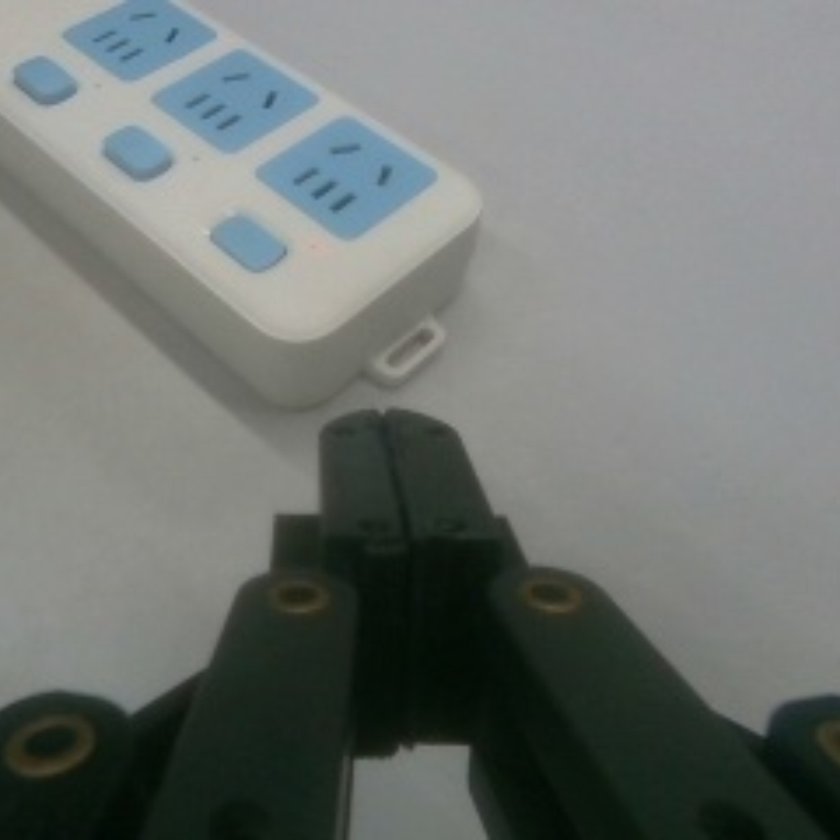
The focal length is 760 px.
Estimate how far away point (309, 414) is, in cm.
18.7
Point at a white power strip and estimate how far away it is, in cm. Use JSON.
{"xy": [257, 201], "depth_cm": 18.4}
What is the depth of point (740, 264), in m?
0.215
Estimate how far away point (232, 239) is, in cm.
17.7
